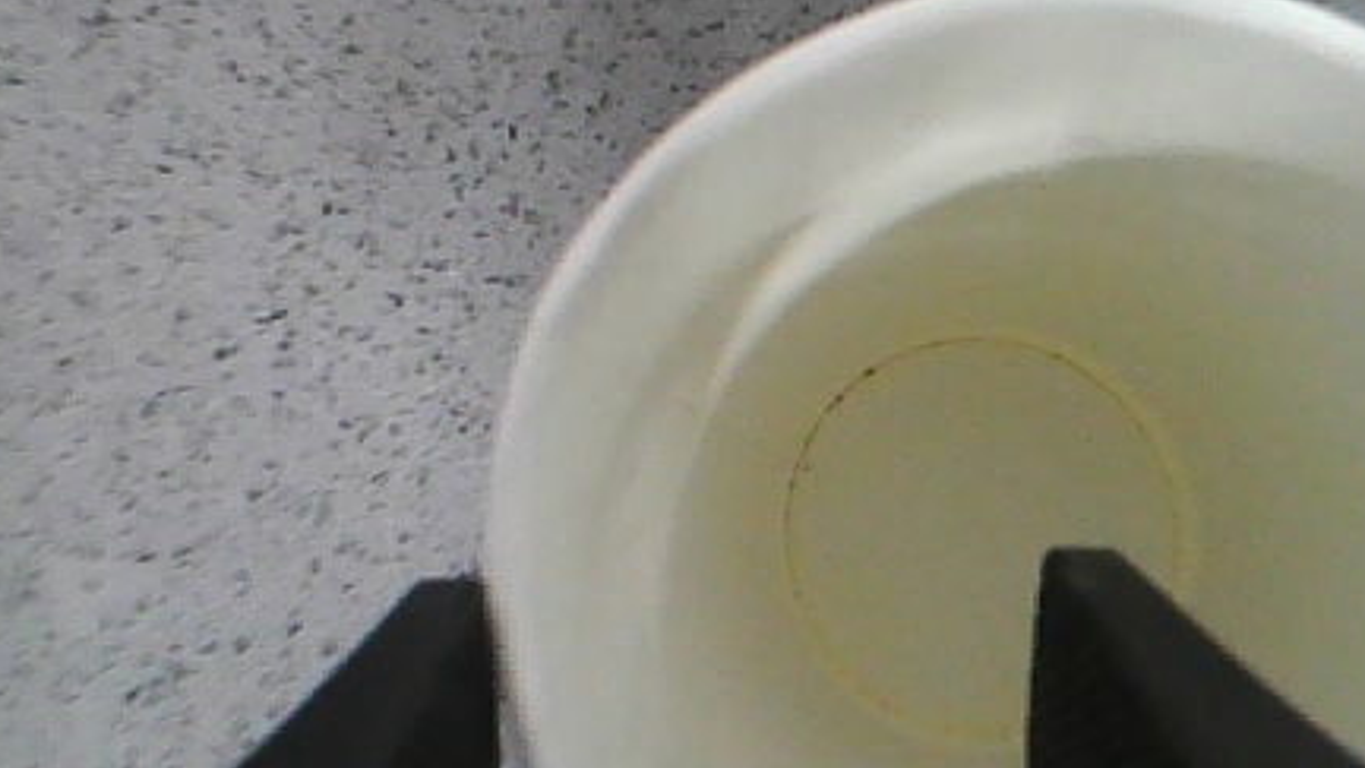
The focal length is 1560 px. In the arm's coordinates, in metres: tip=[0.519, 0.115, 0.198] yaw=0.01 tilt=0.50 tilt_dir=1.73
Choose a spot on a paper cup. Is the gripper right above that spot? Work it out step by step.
Paper cup: pixel (1154, 263)
Where the gripper would land: (809, 562)
Gap right in the picture ≈ 0.039 m
Gap up in the picture ≈ 0.038 m
Picture right, in the arm's axes = (cos(yaw), sin(yaw)) = (cos(0.01), sin(0.01)) = (1.000, 0.010)
Picture up, in the arm's axes = (-sin(yaw), cos(yaw)) = (-0.010, 1.000)
Move = gap right × picture right + gap up × picture up = 0.039 × (1.000, 0.010) + 0.038 × (-0.010, 1.000) = (0.039, 0.038) m
New position = tip + move = (0.519, 0.115) + (0.039, 0.038) = (0.558, 0.153) m
Length of the move = √(0.039² + 0.038²) = 0.054 m
Lined up (within 0.02 m)? 0.054 ≥ 0.02, so no
